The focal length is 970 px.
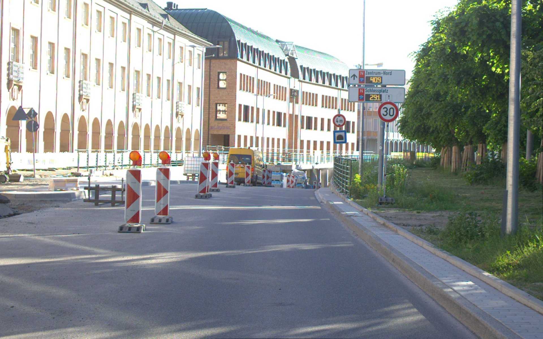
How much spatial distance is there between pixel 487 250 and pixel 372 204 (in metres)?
13.7

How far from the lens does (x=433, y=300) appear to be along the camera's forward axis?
10310 mm

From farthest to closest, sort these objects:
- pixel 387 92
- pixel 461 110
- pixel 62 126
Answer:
pixel 62 126 → pixel 461 110 → pixel 387 92

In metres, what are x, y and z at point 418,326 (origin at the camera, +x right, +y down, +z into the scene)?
(1.35, 1.45, 8.77)

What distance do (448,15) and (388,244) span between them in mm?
49519

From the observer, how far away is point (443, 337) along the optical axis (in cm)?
831

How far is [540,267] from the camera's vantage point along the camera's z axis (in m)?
11.1

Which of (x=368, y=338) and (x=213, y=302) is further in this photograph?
(x=213, y=302)

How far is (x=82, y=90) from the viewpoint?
220 feet

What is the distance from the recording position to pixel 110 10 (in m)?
73.7

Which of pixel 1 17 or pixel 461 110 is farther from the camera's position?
pixel 1 17

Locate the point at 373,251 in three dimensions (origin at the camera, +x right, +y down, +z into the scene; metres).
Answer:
(1.66, 1.36, 15.56)

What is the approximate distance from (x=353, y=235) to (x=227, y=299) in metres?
8.88

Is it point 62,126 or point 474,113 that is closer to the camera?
point 474,113

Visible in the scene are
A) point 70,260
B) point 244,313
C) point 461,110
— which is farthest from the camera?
point 461,110

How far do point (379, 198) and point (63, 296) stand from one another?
17.2 meters

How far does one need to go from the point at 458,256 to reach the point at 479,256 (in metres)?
0.46

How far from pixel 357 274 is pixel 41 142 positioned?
50405 mm

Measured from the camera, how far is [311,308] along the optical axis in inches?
384

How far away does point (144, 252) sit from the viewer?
14.9 m

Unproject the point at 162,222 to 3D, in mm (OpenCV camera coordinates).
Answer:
(-2239, 1181, 20307)

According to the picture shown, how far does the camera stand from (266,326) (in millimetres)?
8685

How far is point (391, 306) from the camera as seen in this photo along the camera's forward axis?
9.96m
